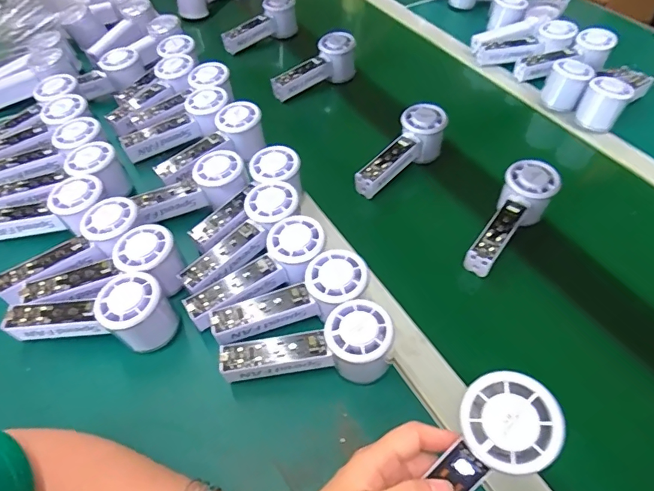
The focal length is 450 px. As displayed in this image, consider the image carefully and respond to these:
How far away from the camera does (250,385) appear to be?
0.407 m

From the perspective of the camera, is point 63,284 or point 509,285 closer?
point 63,284

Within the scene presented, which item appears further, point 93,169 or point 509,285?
point 509,285

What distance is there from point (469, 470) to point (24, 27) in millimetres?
941

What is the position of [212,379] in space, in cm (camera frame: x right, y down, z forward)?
(-10.5, 12.3, 41.2)

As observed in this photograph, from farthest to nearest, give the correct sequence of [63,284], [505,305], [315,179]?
1. [315,179]
2. [505,305]
3. [63,284]

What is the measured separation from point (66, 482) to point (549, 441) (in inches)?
12.03

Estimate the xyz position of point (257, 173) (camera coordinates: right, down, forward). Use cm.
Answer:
(-7.9, -8.2, 51.3)

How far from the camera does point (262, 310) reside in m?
0.422

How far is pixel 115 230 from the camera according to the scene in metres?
0.452

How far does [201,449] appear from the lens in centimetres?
37.6

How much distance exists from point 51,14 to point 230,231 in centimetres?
57.9

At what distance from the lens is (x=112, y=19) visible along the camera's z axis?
81.0 cm

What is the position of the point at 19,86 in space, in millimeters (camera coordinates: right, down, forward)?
(-456, -236, 669)

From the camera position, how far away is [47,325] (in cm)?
41.2

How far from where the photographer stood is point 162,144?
601 millimetres

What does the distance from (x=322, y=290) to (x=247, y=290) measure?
0.257 ft

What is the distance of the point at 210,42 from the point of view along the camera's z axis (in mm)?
922

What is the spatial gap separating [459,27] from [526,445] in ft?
3.007

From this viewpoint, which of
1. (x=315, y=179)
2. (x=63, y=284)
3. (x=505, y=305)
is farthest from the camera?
(x=315, y=179)

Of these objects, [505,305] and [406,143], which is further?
[505,305]

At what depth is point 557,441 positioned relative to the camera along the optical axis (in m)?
0.264

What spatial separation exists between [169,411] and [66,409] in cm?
9.2
